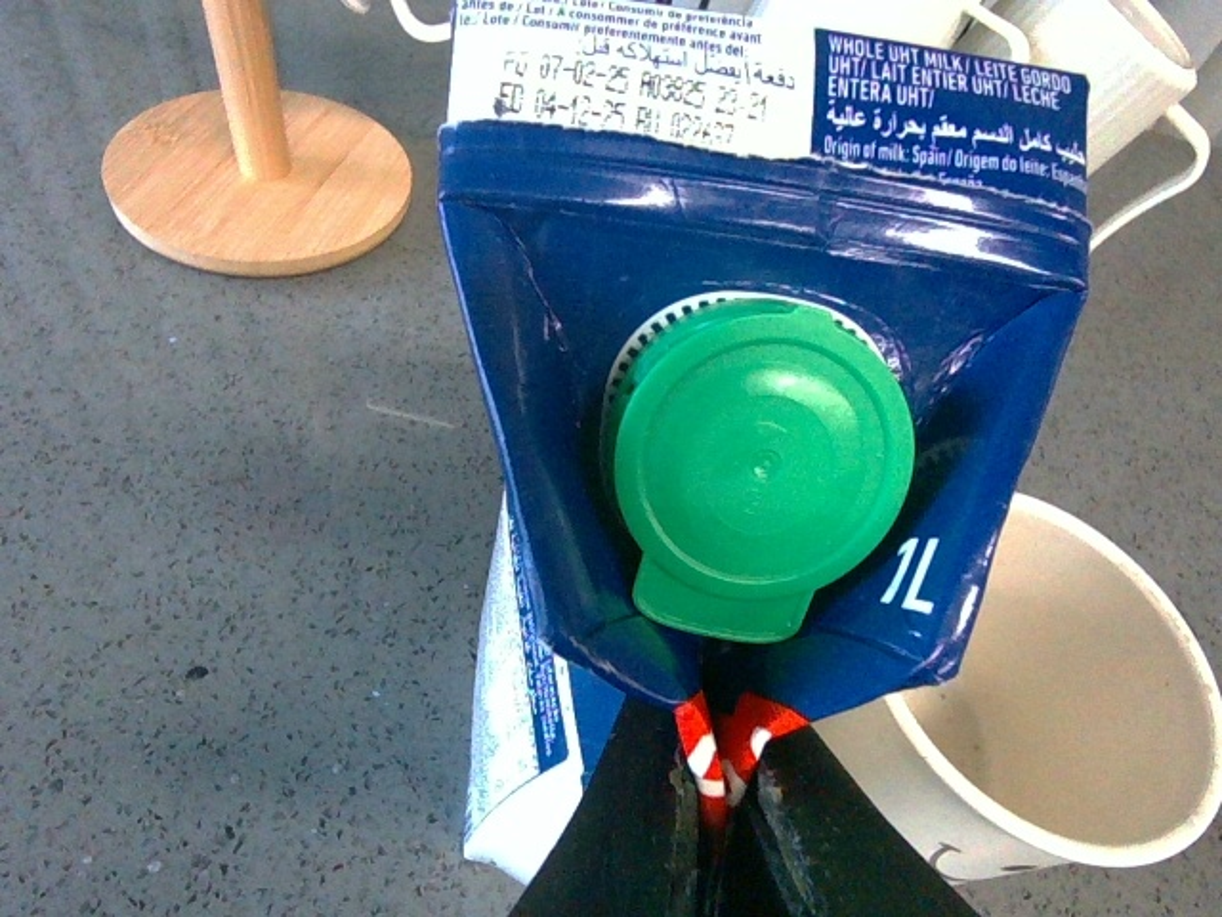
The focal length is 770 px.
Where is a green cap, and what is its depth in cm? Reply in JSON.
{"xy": [762, 469], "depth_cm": 7.7}
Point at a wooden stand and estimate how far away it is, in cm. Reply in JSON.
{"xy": [256, 172], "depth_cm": 33.5}
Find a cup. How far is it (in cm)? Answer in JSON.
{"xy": [1072, 709], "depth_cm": 22.0}
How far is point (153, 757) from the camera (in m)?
0.20
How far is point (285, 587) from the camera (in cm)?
24.2
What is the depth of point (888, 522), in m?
0.08
